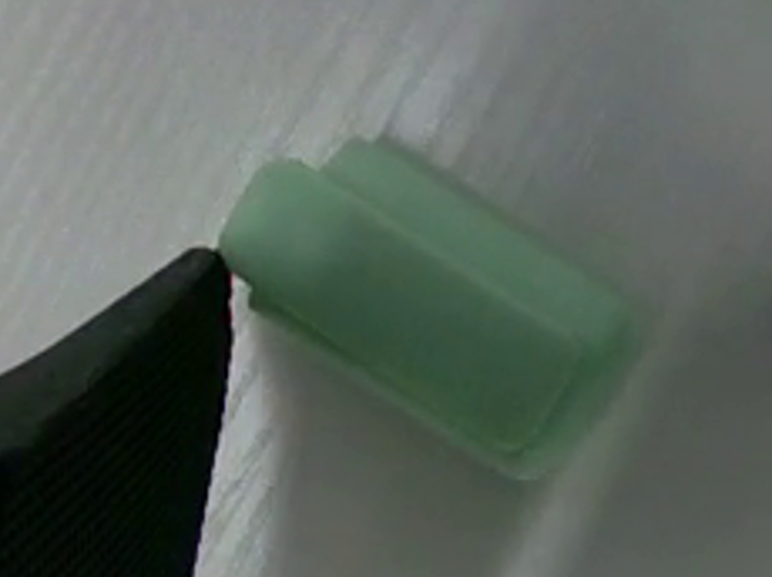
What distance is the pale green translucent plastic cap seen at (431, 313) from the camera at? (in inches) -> 5.7in
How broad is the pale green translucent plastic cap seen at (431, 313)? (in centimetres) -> 2.5cm
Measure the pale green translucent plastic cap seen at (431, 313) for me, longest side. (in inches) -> 1.9in
